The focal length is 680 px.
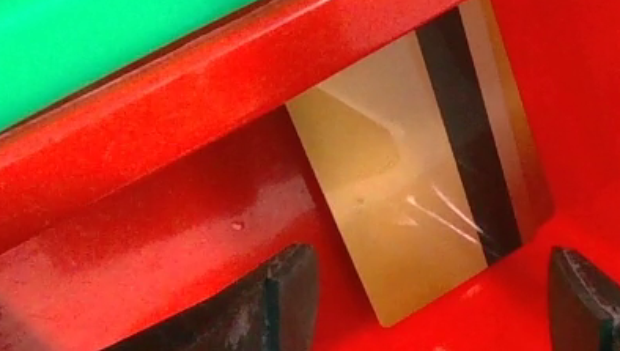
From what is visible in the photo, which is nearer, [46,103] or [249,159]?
[46,103]

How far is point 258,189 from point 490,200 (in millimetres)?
64

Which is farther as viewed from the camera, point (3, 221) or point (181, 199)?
point (181, 199)

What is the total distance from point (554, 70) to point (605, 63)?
0.068 feet

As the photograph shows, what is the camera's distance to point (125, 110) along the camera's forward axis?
0.257 ft

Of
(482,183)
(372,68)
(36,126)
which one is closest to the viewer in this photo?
(36,126)

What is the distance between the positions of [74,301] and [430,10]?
0.12 metres

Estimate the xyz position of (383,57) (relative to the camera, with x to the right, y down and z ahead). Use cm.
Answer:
(1.8, -2.8, 16.3)

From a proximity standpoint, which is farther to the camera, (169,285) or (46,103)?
(169,285)

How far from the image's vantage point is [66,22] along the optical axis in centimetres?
7.5

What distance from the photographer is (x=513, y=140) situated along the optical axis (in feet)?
0.60

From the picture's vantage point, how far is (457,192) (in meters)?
0.18

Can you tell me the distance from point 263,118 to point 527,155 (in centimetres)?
7.5

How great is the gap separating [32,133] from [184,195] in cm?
9.0

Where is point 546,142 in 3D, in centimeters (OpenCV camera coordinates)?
(6.4, -0.9, 17.9)

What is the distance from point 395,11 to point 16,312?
0.387 feet

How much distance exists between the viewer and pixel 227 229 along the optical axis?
0.567 ft

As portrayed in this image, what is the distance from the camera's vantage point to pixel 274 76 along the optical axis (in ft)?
0.27

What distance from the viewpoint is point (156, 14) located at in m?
0.08

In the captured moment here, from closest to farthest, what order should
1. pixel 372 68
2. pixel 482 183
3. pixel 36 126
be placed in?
1. pixel 36 126
2. pixel 372 68
3. pixel 482 183

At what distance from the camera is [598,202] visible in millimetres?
170

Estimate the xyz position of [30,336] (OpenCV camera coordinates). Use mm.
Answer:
(-60, 35, 166)

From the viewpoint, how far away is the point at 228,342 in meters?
0.10
